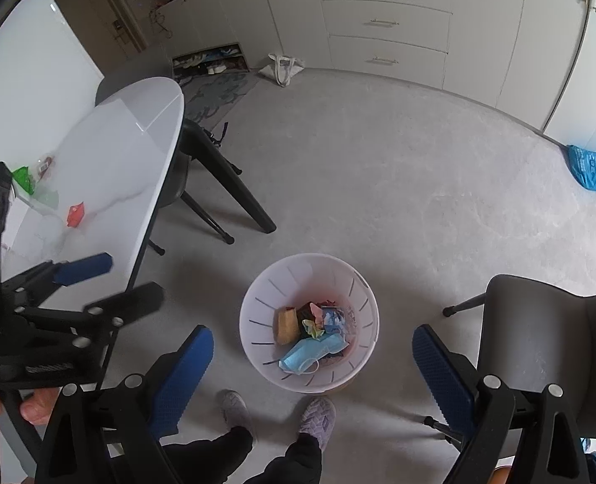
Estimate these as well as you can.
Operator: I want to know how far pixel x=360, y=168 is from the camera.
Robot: Approx. 1.189 meters.
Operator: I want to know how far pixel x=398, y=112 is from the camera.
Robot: Approx. 1.317 meters.
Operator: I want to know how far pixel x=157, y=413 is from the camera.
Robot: Approx. 0.060 meters.
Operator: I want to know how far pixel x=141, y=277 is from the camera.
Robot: Approx. 1.203 meters.
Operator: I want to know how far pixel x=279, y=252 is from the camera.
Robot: Approx. 1.084 meters.
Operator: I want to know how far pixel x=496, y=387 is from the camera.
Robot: Approx. 0.057 meters.
